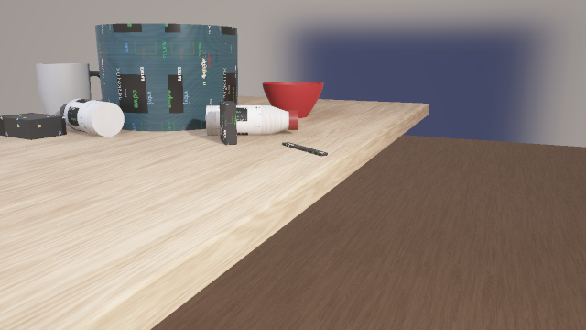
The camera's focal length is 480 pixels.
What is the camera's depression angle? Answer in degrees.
13°.
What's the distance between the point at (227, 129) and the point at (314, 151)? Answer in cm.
13.0 cm.
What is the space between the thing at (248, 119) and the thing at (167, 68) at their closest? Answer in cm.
4.1 cm.
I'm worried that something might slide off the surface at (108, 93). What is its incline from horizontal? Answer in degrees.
88°.
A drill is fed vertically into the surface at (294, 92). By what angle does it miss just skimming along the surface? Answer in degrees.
18°.
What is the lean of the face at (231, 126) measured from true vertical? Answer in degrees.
0°.
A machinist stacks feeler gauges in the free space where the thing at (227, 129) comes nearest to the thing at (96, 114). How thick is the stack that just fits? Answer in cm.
16.0 cm.
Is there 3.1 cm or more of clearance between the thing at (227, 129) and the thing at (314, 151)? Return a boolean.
True
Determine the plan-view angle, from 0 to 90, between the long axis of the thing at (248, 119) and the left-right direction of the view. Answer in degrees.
4°.
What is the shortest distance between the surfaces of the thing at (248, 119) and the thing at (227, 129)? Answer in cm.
2.2 cm.
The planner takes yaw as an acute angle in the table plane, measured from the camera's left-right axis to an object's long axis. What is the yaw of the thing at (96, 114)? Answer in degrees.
41°.
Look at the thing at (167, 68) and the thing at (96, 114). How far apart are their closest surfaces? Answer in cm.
2.0 cm.
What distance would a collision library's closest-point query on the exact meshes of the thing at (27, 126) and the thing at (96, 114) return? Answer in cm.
0.9 cm.
